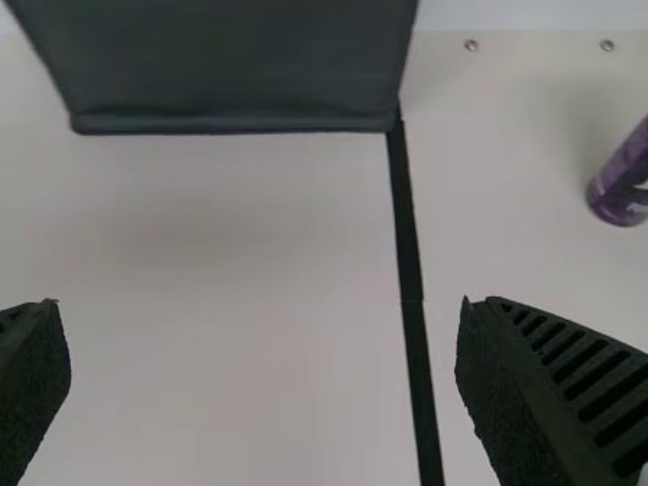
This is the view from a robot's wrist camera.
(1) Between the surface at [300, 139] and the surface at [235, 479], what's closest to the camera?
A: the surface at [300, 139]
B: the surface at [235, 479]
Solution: B
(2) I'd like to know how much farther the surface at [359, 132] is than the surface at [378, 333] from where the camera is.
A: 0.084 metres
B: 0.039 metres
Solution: A
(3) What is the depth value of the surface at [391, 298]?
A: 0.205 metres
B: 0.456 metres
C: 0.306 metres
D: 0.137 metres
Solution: B
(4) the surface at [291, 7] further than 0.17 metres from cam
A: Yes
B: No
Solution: A
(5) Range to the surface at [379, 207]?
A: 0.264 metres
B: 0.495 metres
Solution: B
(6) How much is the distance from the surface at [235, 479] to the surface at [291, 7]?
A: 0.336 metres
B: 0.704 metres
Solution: A
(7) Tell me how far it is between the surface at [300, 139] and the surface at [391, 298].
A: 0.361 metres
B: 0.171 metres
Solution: B
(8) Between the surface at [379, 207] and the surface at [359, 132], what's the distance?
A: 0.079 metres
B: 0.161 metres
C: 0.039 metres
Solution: A
